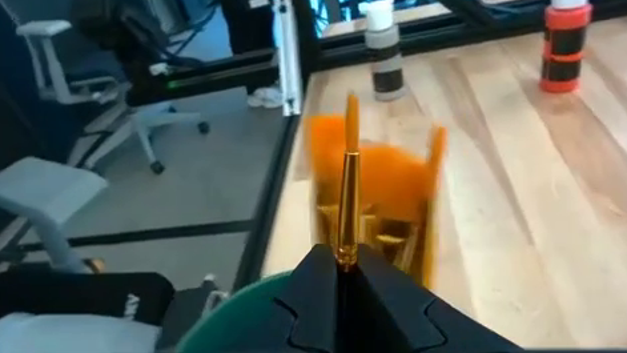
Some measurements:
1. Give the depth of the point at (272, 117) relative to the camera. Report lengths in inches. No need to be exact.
91 in
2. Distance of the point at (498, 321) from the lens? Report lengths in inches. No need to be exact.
10 in
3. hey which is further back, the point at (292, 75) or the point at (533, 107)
the point at (292, 75)
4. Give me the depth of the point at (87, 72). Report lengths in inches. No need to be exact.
78 in
